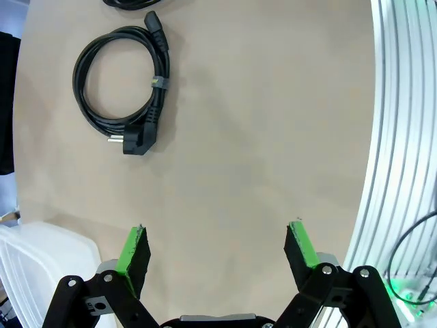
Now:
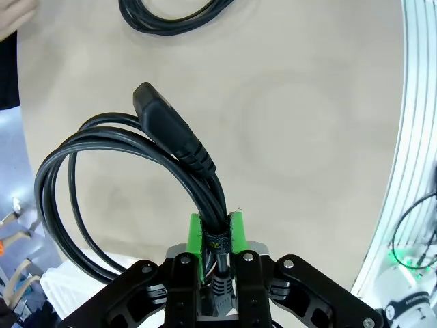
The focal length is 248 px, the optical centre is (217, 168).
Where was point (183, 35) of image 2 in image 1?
[147, 7]
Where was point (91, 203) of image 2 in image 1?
[51, 170]
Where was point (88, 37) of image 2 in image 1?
[75, 15]
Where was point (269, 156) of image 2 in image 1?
[216, 122]
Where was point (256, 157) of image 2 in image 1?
[202, 122]
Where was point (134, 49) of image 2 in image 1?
[107, 22]
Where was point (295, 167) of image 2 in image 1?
[245, 136]
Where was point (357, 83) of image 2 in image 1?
[317, 44]
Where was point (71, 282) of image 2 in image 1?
[9, 236]
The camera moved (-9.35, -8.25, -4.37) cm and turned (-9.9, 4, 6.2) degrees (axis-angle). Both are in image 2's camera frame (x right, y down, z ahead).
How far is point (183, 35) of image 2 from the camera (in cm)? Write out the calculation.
In image 1: (147, 7)
Lens distortion: too large to triangulate
Depth by eye ≈ 26.5 cm
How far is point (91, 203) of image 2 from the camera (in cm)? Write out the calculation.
In image 1: (51, 170)
Lens distortion: too large to triangulate
Depth by eye ≈ 37.2 cm
